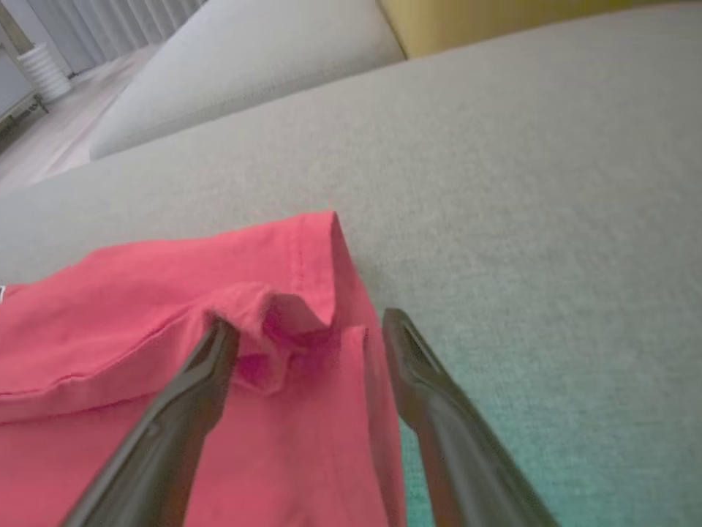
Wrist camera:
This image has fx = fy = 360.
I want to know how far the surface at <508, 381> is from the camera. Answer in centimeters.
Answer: about 13.2cm
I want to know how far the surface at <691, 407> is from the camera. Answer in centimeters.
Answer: about 11.7cm
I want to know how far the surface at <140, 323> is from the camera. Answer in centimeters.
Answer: about 15.2cm
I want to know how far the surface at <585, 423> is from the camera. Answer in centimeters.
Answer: about 12.0cm
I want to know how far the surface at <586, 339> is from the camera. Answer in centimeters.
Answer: about 13.7cm
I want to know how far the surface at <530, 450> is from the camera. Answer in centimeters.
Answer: about 11.7cm
